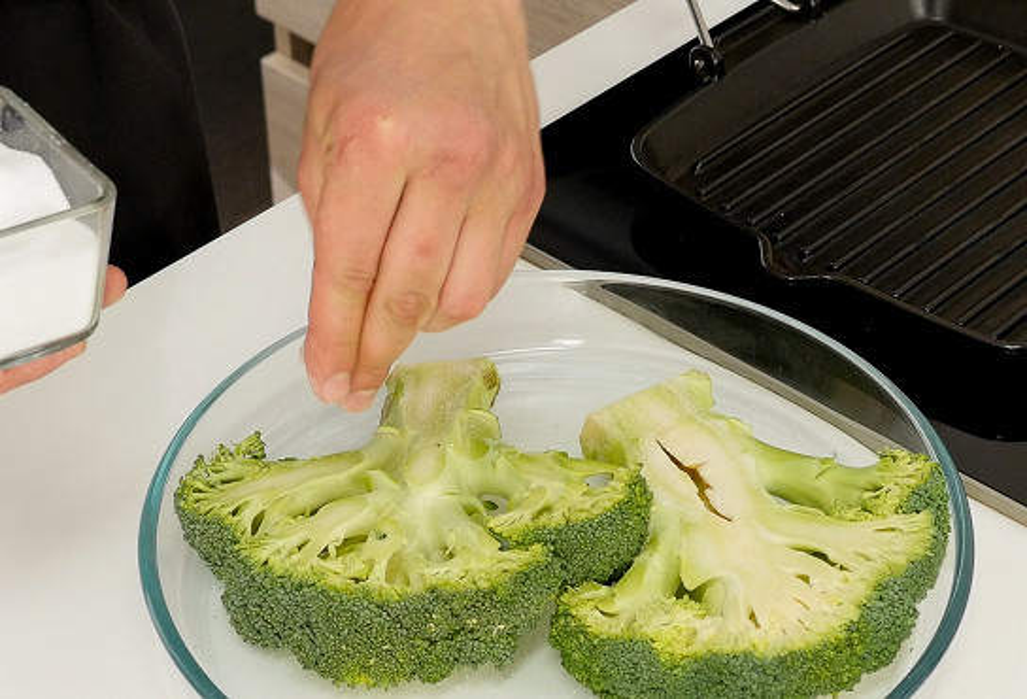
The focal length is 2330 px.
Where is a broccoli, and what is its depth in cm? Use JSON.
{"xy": [408, 535], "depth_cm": 75.1}
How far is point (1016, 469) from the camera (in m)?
0.825
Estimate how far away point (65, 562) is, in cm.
81.0
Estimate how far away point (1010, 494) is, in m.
0.818
